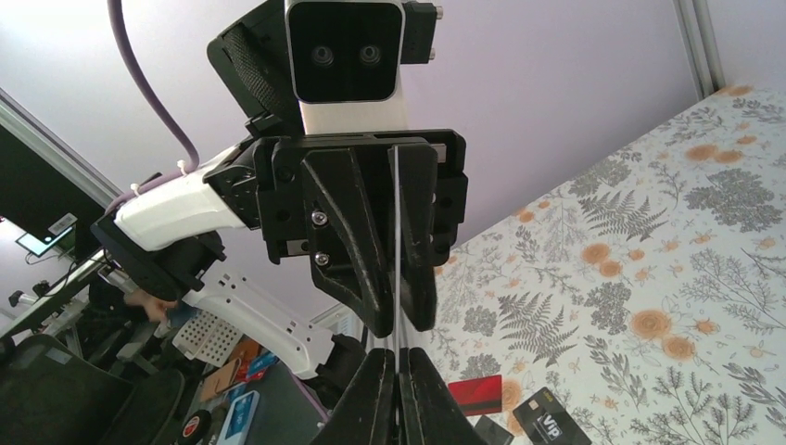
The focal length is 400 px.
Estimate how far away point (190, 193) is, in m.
0.340
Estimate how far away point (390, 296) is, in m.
0.124
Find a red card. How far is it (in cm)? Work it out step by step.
Pixel: (475, 393)
Edge pixels: (474, 379), (480, 414)
Size in the image = √((480 - 474)² + (414 - 379)²) = 36 px
Real size ≈ 4.7 cm
Distance from the camera = focal length × real size / size in the image = 400 × 4.7 / 36 = 52.2 cm
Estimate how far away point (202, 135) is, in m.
0.705
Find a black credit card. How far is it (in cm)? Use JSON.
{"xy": [541, 414], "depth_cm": 47.4}
